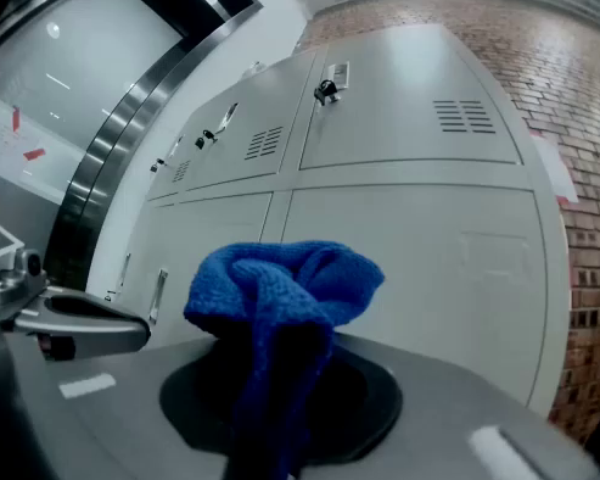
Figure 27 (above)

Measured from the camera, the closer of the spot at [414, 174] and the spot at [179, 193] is the spot at [414, 174].
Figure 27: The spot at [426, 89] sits 18.4 cm from the camera.
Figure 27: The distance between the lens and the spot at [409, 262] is 14.3 cm.
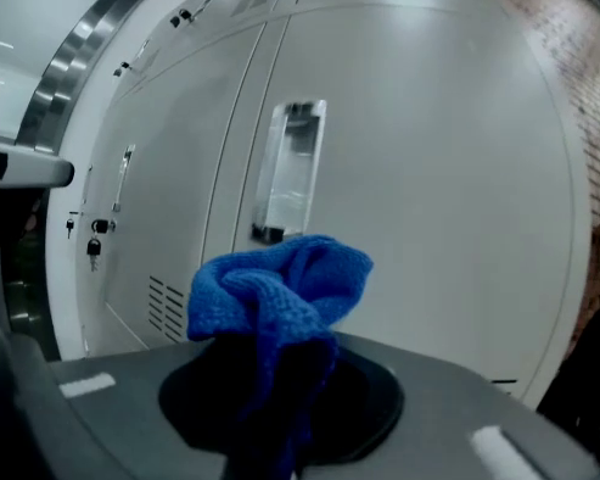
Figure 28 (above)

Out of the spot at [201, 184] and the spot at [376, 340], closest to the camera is the spot at [376, 340].
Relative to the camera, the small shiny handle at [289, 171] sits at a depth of 12.2 cm.
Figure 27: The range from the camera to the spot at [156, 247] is 35.1 cm.
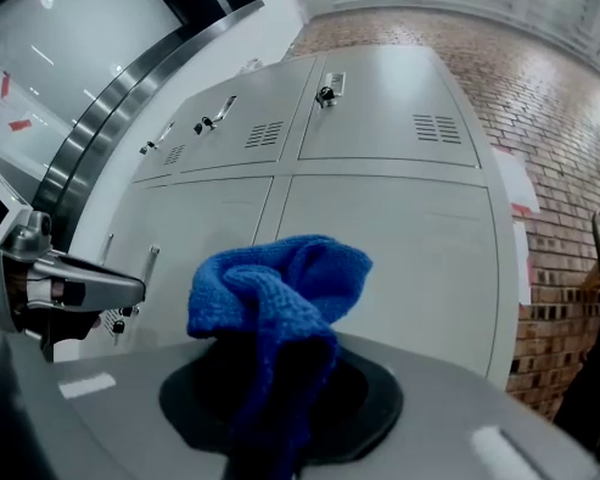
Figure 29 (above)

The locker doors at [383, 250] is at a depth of 18.9 cm.
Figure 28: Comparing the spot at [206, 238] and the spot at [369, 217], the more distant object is the spot at [206, 238].
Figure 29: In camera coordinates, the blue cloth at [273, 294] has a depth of 7.0 cm.
